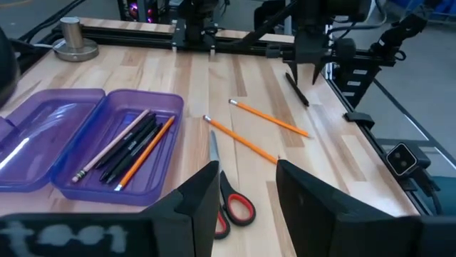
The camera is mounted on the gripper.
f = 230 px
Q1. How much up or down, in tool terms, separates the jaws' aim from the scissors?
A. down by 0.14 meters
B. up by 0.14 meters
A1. A

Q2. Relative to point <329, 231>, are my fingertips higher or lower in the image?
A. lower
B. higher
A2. B

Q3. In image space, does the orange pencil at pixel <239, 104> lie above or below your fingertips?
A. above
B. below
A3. A

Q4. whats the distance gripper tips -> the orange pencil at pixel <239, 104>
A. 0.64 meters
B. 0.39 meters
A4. B

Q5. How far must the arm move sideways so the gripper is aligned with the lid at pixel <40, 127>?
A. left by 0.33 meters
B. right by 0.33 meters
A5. A

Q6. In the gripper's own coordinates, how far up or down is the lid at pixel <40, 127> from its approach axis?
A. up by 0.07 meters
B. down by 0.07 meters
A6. B

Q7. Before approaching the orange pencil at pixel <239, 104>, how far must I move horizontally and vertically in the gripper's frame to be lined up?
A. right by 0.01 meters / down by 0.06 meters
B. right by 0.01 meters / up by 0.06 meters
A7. A

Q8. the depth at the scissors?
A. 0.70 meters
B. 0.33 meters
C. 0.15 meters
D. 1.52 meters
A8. B

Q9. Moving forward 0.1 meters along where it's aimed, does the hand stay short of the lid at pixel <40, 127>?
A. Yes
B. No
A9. A

